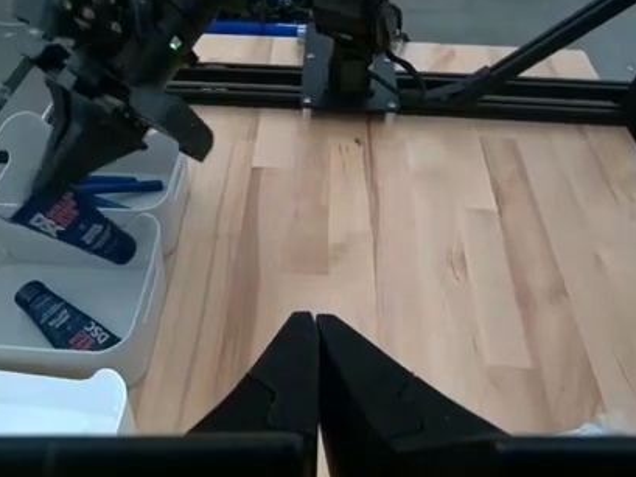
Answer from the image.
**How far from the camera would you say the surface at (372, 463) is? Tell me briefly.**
The camera is separated from the surface at (372, 463) by 6.5 cm.

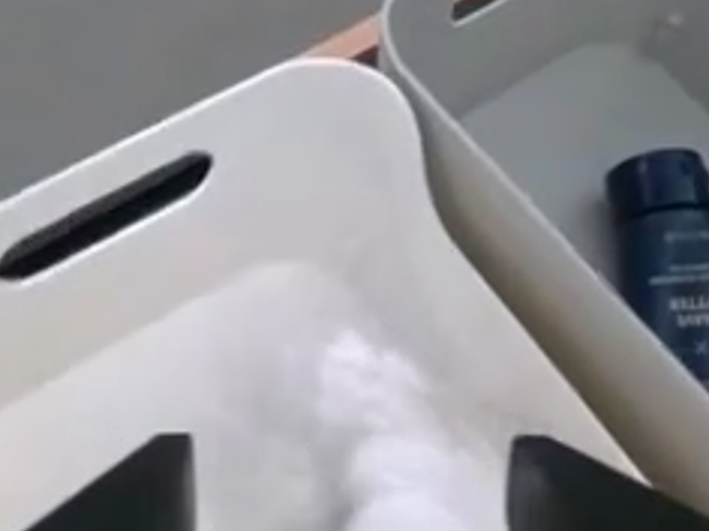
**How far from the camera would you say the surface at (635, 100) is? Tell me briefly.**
The camera is separated from the surface at (635, 100) by 33.3 cm.

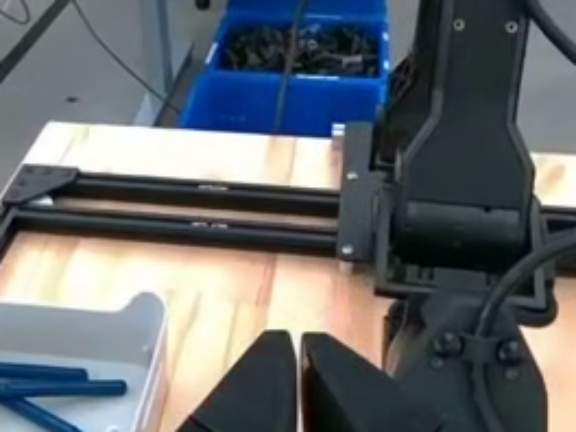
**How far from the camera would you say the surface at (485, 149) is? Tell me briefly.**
The camera is separated from the surface at (485, 149) by 33.7 cm.

